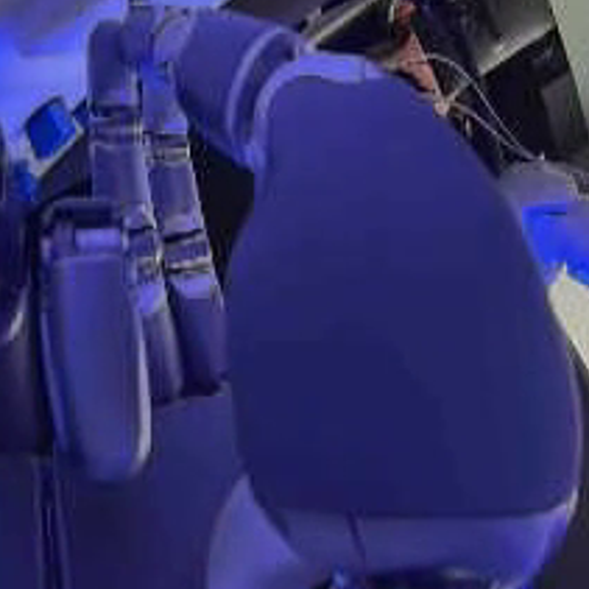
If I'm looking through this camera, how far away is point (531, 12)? The camera is 1143 millimeters from point (531, 12).
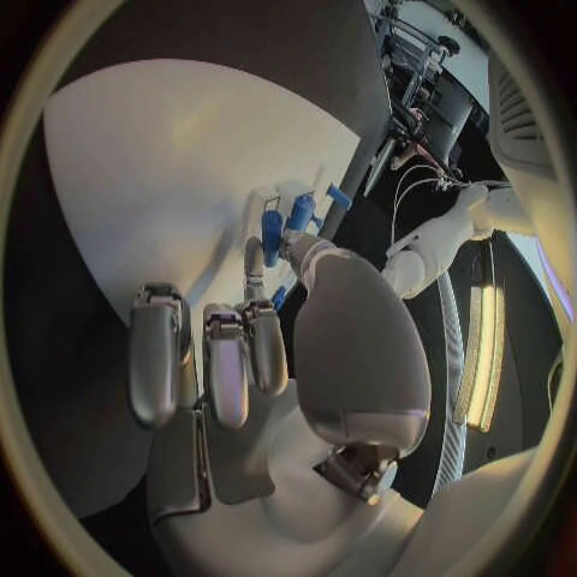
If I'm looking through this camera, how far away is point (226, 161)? The camera is 82 millimeters from point (226, 161).
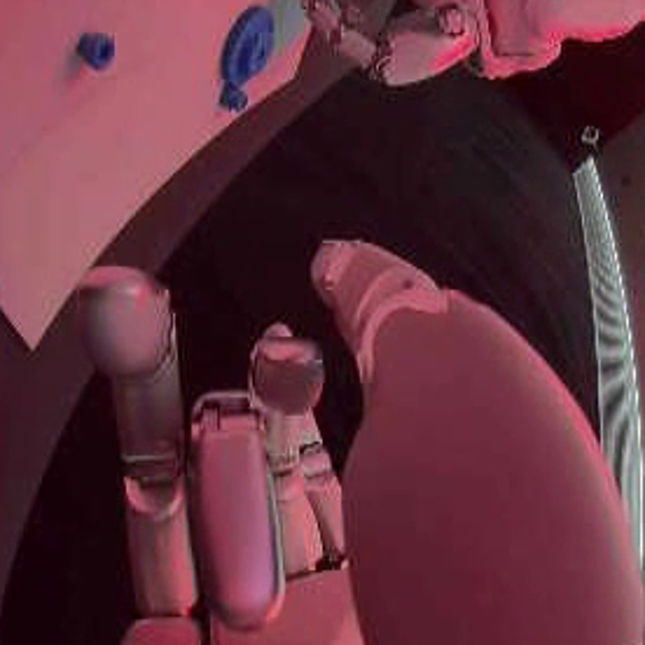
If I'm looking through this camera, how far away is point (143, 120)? The camera is 197 millimeters from point (143, 120).
